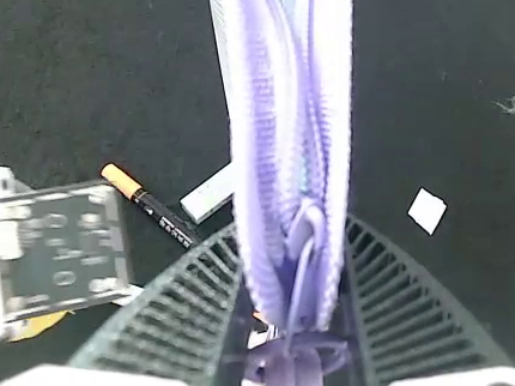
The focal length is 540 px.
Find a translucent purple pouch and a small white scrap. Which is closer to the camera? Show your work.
Translucent purple pouch: pixel (279, 30), depth ≈ 10.5 cm
Small white scrap: pixel (428, 211), depth ≈ 35.4 cm
Compare the depths: 10.5 < 35.4
Answer: translucent purple pouch
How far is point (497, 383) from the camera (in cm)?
7.9
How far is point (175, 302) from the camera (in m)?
0.10
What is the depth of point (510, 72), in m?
0.41
